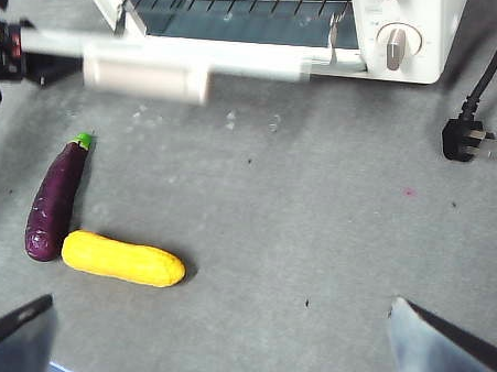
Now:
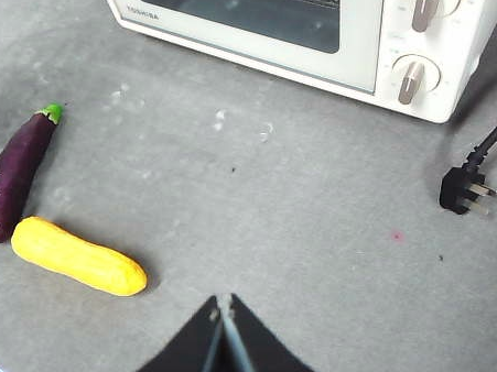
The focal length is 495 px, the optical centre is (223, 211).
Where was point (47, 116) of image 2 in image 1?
[79, 143]
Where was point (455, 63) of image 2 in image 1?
[432, 22]
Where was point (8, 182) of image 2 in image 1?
[52, 204]
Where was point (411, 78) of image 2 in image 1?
[394, 44]
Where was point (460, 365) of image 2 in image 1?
[486, 298]
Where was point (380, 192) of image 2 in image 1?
[388, 156]
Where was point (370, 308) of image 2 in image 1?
[394, 261]
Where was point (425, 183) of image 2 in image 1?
[429, 140]
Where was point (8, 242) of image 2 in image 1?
[59, 257]
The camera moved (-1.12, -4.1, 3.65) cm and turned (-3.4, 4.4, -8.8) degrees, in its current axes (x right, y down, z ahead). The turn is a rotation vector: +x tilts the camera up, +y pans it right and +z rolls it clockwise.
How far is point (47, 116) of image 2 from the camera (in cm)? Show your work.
Same point in image 1: (79, 143)
Lens distortion: small
Without the rotation = (79, 143) rotated by (3.4, -4.4, 8.8) degrees = (50, 86)
Disparity in y = 86 − 116 = -30 px
Pixels from centre = 86 − 211 = -125 px
Depth = (focal length × move down − pixels from centre × move ahead) / disparity = (495 × (-4.1) − (-125) × 3.65) / (-30) = (-2029.5 − (-456.25)) / (-30) = -1573.25 / (-30) = 52.4 cm
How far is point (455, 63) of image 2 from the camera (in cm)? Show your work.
Same point in image 1: (432, 22)
Lens distortion: small
Without the rotation = (432, 22) rotated by (3.4, -4.4, 8.8) degrees = (421, 26)
Disparity in y = 26 − 63 = -37 px
Pixels from centre = 26 − 211 = -185 px
Depth = (focal length × move down − pixels from centre × move ahead) / disparity = (495 × (-4.1) − (-185) × 3.65) / (-37) = (-2029.5 − (-675.25)) / (-37) = -1354.25 / (-37) = 36.6 cm
